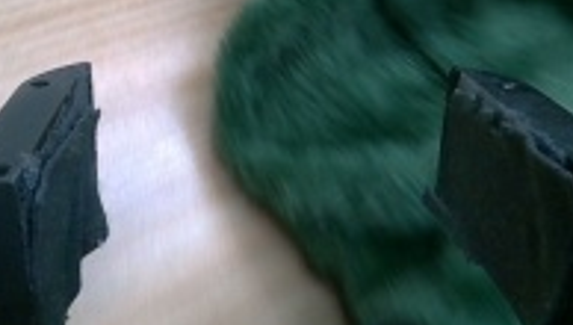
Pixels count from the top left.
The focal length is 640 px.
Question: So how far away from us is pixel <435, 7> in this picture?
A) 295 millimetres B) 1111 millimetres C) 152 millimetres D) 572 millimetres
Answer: C) 152 millimetres

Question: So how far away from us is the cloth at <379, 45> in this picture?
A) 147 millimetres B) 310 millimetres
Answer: A) 147 millimetres

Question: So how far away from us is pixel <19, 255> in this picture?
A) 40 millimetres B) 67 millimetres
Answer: B) 67 millimetres

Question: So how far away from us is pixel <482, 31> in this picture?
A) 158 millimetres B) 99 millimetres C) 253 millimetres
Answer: A) 158 millimetres

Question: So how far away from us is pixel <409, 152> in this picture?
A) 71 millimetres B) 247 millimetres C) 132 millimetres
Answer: C) 132 millimetres

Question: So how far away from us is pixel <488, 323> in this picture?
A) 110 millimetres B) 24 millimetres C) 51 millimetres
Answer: A) 110 millimetres

